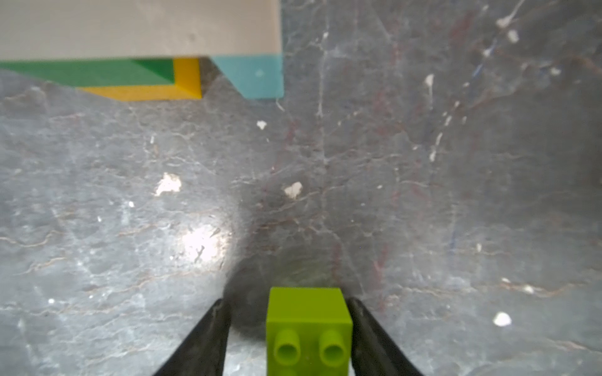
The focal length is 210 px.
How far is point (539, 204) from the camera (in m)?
0.085
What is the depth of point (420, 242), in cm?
8.8
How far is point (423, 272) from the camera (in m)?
0.090
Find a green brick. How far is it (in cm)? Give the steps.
Location: (308, 323)
Endpoints: (266, 331), (351, 331)
Span in pixels = 351 - 266 = 85 px
Real span ~ 3.1 cm
Distance = focal length * real span / span in pixels = 210 * 3.1 / 85 = 7.7 cm
